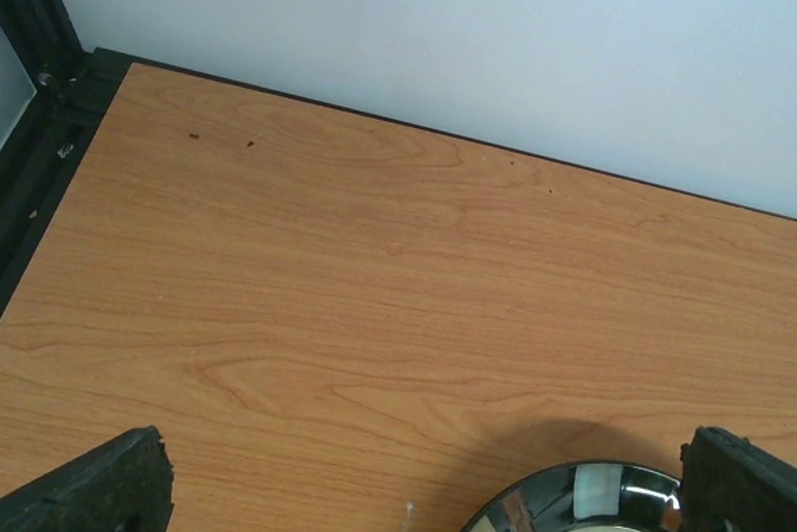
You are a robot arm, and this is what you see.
distance from fingertips to the plate at pixel x=586, y=527	229 mm
